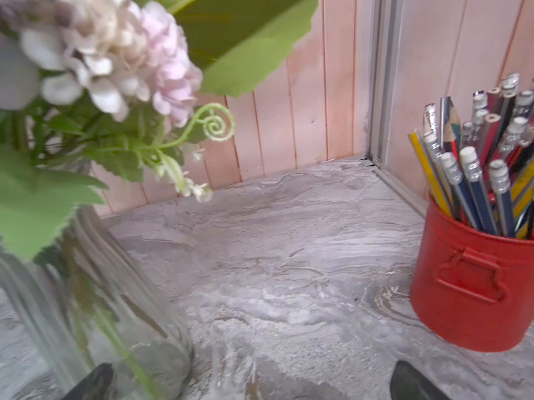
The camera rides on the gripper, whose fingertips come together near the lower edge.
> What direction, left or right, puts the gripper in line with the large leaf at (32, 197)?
Left, judging by the image.
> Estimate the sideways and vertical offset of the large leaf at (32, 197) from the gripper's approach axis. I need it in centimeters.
Shift 7.4 centimeters to the left and 5.5 centimeters up.
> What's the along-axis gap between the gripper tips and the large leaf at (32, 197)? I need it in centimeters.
1.8 centimeters or so.
